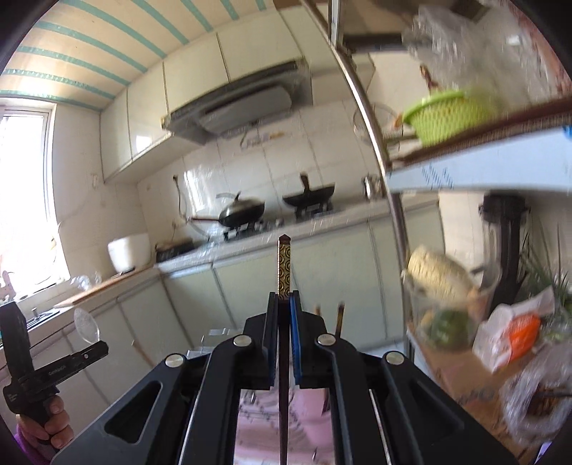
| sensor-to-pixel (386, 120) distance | 43.1 inches |
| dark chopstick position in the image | (285, 272) |
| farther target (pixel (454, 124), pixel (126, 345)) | Pixel (126, 345) |
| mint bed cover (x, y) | No mint bed cover in view |
